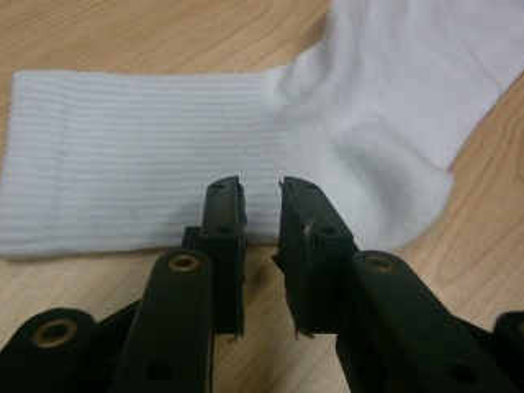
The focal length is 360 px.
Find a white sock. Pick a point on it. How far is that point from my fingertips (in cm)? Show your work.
Where the fingertips would meet: at (258, 220), depth ~ 11.4 cm
White sock: at (356, 118), depth ~ 13.7 cm
Ahead = object depth - fingertip depth = 13.7 - 11.4 = 2.3 cm
Right of the fingertips ~ 4.0 cm
Down from the fingertips ~ -3.8 cm
Distance = sqrt(ahead**2 + right**2 + down**2) = sqrt(2.3**2 + 4.0**2 + (-3.8)**2) = 6.0 cm
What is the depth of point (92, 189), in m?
0.12
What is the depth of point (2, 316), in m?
0.11
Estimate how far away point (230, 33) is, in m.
0.16
